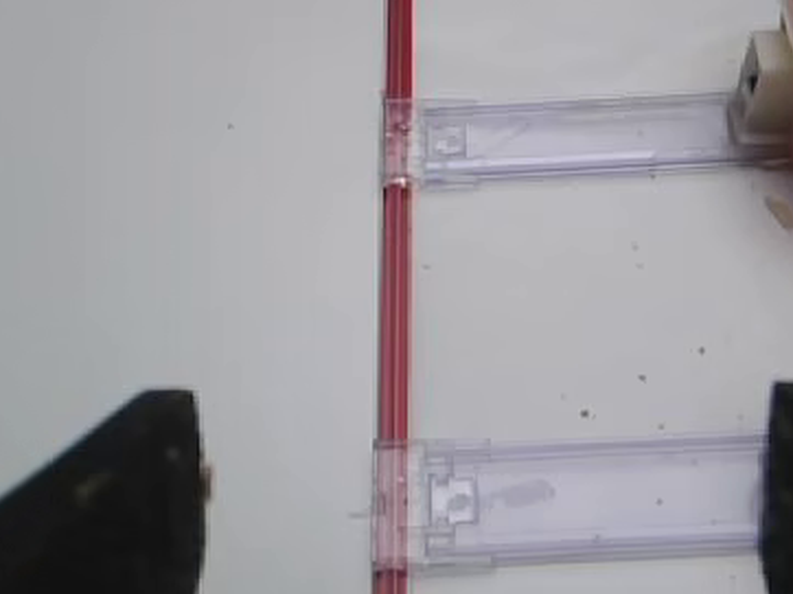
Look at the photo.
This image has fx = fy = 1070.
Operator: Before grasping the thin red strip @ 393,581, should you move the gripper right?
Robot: no
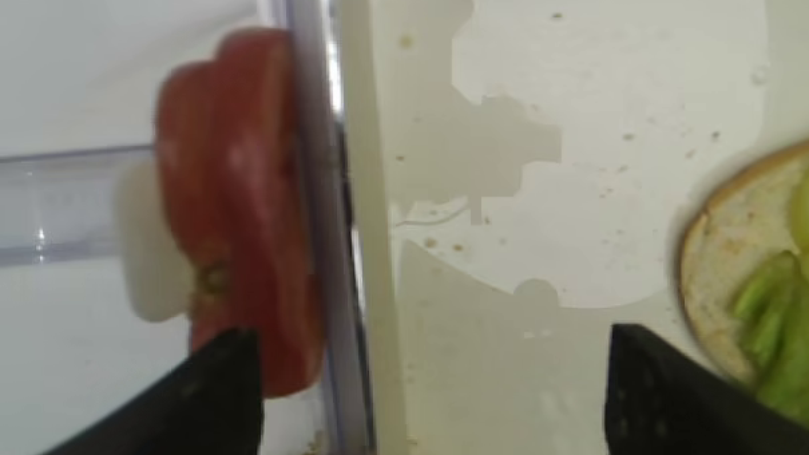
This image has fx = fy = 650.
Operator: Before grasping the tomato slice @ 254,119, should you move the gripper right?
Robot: no
